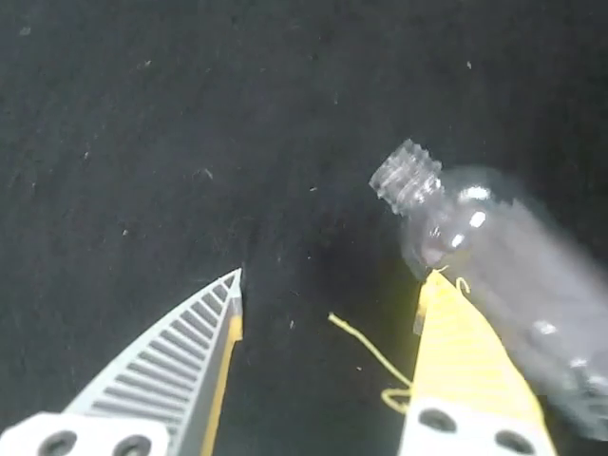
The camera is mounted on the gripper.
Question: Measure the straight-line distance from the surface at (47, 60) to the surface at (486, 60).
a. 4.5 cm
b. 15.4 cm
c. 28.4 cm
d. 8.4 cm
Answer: b. 15.4 cm

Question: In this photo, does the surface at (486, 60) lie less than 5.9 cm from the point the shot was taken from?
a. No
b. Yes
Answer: a. No

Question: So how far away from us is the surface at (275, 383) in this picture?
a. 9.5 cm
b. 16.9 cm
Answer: b. 16.9 cm

